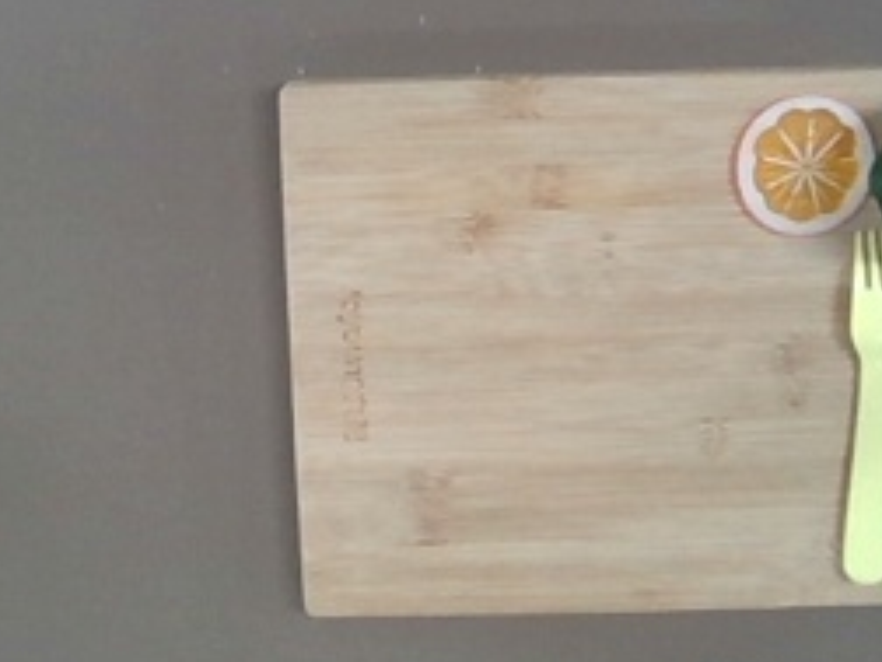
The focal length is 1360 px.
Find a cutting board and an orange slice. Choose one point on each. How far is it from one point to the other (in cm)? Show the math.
Cutting board: pixel (575, 380), depth ≈ 57.6 cm
Orange slice: pixel (806, 148), depth ≈ 54.9 cm
Offset in the image plane ≈ 13.3 cm
Depth offset = 57.6 − 54.9 = 2.7 cm
Total distance = √(offset in the image plane² + depth offset²) = √(13.3² + 2.7²) = 13.6 cm
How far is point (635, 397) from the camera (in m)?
0.577
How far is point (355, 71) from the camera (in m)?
0.565
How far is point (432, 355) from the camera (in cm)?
57.4
